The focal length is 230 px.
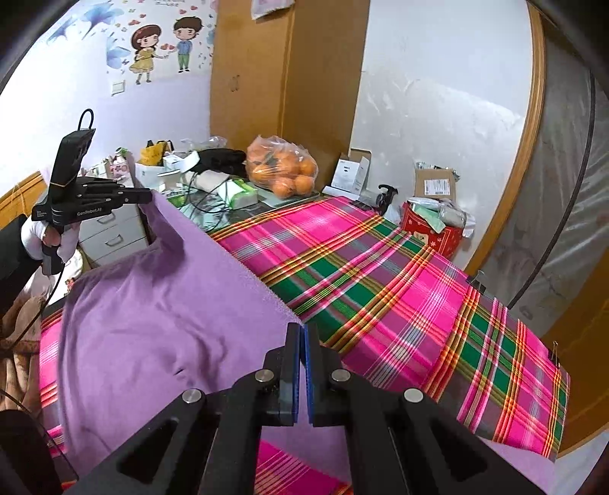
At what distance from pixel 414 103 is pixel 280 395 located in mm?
1357

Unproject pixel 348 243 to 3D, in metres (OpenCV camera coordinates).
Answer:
(0.089, -0.045, 0.435)

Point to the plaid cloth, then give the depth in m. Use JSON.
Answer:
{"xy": [400, 297], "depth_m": 0.338}

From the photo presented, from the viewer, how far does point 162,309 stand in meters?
0.268

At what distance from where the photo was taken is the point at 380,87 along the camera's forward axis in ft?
3.195

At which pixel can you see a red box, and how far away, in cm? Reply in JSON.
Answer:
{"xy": [430, 232], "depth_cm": 91.0}

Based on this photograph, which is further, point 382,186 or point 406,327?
point 382,186

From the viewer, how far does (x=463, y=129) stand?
2.555 ft

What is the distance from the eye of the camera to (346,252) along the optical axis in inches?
16.17

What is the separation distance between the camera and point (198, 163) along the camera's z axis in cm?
81.0

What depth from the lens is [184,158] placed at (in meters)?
0.813

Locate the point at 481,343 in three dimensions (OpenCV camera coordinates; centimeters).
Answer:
(28.4, 12.0, 27.4)

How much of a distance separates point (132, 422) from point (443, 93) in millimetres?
1465

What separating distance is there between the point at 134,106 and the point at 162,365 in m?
1.598

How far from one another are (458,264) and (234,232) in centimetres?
119.9

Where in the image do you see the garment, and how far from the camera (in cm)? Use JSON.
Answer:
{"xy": [152, 305], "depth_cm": 27.1}

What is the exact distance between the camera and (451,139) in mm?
852

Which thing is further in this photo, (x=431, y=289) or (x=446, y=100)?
(x=446, y=100)

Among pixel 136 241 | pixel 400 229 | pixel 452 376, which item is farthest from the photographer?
pixel 136 241

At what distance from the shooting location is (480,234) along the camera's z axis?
0.929 metres
